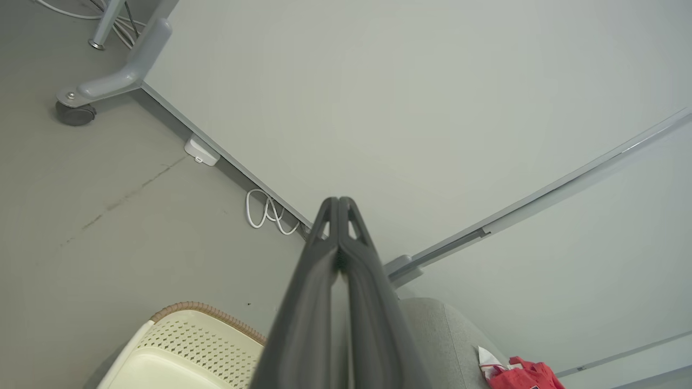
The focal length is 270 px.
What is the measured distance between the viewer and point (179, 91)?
2.165 feet

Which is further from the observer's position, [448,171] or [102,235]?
[448,171]

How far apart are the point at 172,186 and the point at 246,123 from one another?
242 mm

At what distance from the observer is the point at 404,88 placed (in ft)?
2.067

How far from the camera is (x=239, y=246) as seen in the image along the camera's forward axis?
2.282 feet

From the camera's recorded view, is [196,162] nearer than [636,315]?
Yes

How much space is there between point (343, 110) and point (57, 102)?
1.971 ft

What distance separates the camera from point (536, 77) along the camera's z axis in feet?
1.966

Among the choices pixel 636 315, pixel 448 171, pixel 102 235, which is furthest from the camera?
pixel 636 315

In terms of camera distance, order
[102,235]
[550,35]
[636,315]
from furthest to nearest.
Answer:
[636,315]
[550,35]
[102,235]

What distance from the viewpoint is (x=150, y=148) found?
2.129 ft

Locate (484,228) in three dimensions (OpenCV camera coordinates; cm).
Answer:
(44.5, 13.4, 84.5)

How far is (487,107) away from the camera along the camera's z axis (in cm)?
64.1

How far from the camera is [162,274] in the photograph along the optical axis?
0.512m

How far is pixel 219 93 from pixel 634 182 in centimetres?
116.3

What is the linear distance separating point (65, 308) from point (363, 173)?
25.71 inches

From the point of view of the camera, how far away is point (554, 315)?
1.033m

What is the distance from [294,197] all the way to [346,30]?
0.476m

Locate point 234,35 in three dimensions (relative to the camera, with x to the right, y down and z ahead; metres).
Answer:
(-0.255, -0.345, 0.587)

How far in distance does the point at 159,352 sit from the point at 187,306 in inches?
5.50

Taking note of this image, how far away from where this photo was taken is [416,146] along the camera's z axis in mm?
707

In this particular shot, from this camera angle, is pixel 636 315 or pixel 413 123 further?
pixel 636 315

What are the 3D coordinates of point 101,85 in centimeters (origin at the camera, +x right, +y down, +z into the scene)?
(-53.8, -22.3, 55.0)
